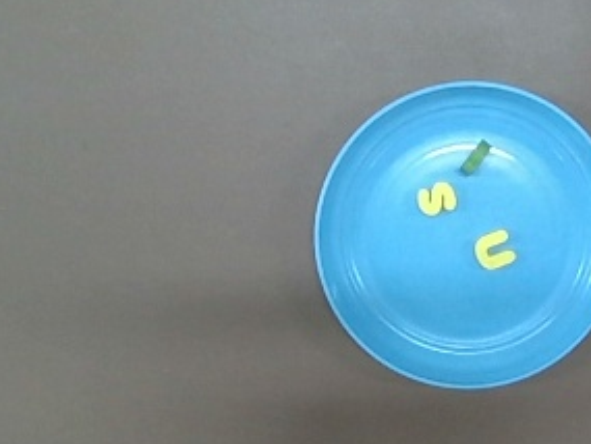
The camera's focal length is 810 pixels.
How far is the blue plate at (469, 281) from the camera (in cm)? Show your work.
Physical span ≈ 19.6 cm
Edge pixels: (360, 344), (577, 127)
Span in pixels = √((577 - 360)² + (344 - 127)²) = 307 px
Distance = focal length · physical span / span in pixels = 810 · 19.6 / 307 = 51.7 cm
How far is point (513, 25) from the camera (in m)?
0.514
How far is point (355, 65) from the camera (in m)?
0.519
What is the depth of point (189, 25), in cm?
51.4
